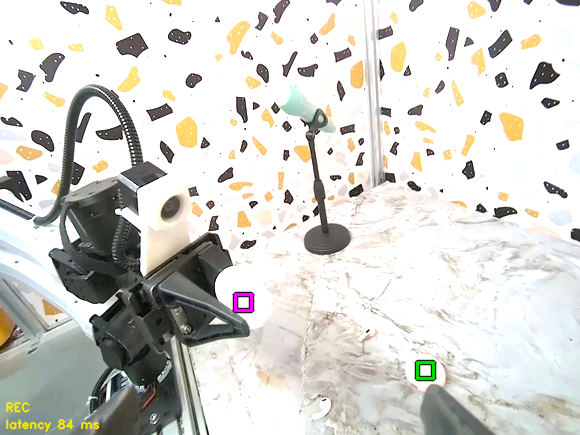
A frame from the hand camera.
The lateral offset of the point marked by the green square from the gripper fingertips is 19.8 cm right.
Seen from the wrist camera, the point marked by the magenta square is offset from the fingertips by 2.5 cm left.
